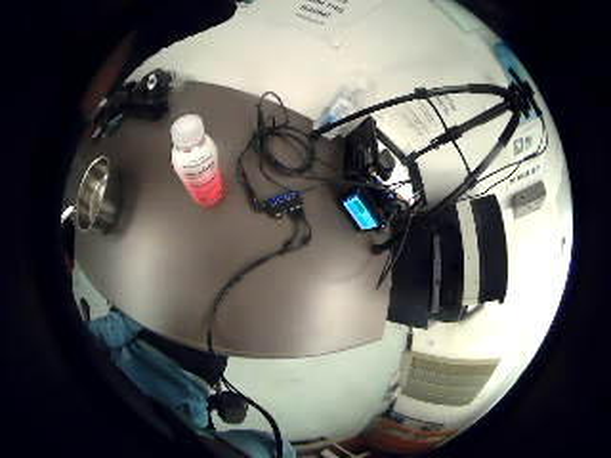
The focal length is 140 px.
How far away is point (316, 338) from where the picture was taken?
30.0cm

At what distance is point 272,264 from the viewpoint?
30.7 cm

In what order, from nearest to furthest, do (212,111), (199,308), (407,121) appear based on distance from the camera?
(199,308), (212,111), (407,121)

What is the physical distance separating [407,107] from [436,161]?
0.32 meters

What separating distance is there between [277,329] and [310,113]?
675 millimetres

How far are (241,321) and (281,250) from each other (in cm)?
18.1

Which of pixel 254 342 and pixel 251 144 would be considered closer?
pixel 254 342

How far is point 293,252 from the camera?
33.5 centimetres

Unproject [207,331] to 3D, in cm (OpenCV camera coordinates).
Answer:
(-21.3, 23.0, 20.5)

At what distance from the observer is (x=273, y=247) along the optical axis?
31.7 centimetres

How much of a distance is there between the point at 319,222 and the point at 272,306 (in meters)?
0.24

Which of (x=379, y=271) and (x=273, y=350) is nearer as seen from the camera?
(x=273, y=350)

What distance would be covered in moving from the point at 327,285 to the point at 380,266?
227 millimetres

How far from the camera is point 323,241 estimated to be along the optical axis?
14.84 inches

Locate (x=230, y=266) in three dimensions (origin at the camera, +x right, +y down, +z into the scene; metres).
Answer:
(-0.166, 0.095, 0.267)

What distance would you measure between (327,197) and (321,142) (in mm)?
207

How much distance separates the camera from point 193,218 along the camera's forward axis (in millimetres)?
252

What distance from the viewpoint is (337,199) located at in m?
0.43

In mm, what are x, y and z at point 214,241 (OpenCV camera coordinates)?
(-198, 43, 263)

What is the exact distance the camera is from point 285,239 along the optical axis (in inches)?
13.14

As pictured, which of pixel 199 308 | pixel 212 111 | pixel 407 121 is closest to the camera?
pixel 199 308

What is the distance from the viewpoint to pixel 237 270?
0.27 metres

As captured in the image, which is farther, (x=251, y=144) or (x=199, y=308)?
(x=251, y=144)
